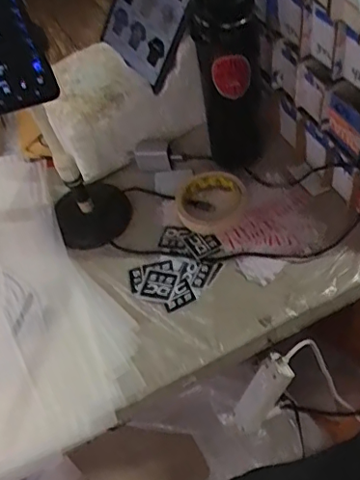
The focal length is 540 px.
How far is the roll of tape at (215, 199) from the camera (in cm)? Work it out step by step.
Edge pixels: (175, 201), (247, 201)
Actual size ≈ 9.7 cm
Size in pixels = 247 - 175 = 72 px
Distance = focal length · actual size / size in pixels = 540 · 9.7 / 72 = 72.8 cm
